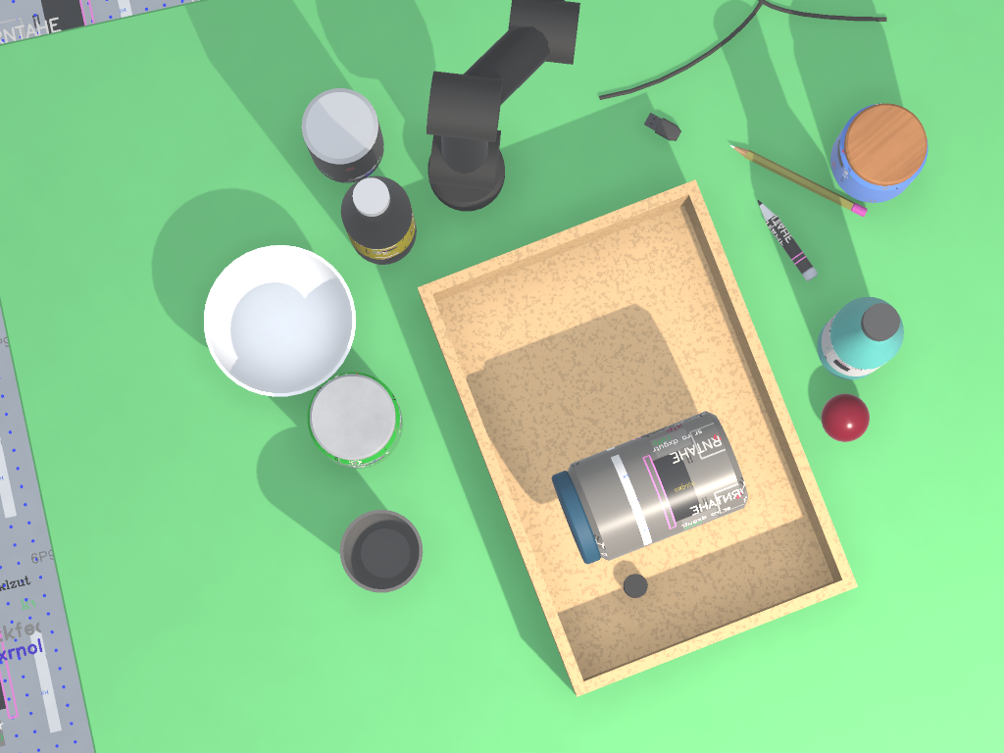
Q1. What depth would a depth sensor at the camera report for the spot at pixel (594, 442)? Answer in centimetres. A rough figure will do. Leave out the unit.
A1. 271

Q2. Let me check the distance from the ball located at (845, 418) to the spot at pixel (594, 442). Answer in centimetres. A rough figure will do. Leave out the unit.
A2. 22

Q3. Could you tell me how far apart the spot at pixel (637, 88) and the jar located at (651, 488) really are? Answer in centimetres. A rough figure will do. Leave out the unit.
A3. 39

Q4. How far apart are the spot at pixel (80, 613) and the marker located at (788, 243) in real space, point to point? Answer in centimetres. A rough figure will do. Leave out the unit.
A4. 71

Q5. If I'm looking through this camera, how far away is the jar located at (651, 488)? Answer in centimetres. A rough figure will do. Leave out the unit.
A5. 258

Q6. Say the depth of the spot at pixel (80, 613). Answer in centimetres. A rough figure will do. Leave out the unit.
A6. 270

